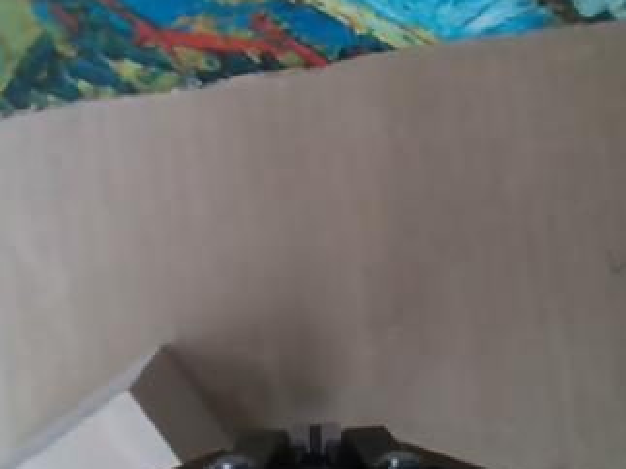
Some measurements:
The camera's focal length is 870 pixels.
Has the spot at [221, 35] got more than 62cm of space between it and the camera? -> no
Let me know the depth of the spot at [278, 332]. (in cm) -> 28.8cm
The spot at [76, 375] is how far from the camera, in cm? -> 28.7cm
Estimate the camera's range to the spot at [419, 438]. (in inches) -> 11.5in
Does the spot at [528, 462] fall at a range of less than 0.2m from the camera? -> no
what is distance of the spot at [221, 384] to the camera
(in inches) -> 11.4in
